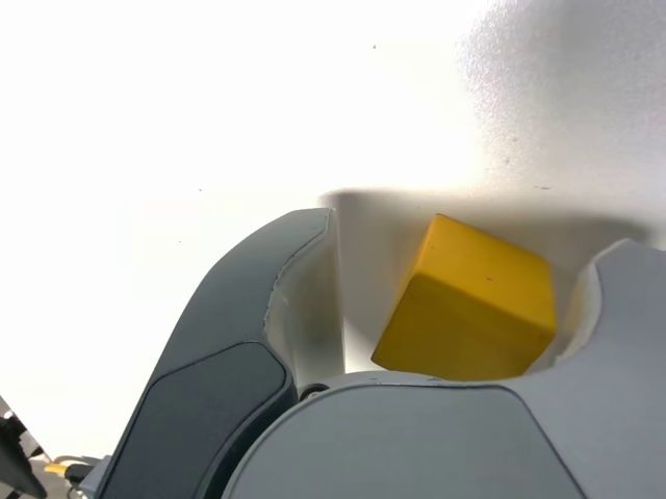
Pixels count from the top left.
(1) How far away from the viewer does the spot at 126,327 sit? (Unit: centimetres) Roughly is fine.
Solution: 25 centimetres
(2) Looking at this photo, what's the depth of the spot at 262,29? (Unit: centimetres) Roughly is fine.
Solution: 13 centimetres
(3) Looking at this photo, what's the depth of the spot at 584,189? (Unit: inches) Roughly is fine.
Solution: 5 inches
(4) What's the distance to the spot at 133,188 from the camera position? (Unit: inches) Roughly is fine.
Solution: 7 inches
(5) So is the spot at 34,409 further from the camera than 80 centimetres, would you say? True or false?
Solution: false
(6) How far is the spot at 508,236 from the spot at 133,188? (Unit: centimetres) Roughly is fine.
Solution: 16 centimetres
